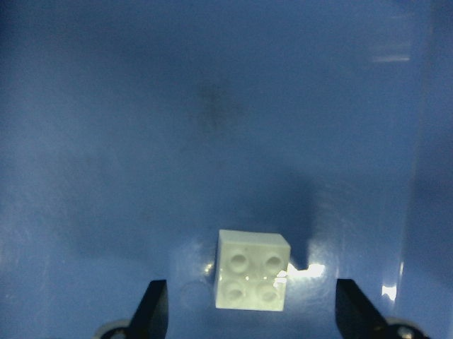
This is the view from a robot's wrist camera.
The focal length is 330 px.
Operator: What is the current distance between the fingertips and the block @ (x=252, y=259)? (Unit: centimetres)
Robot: approx. 1.6 centimetres
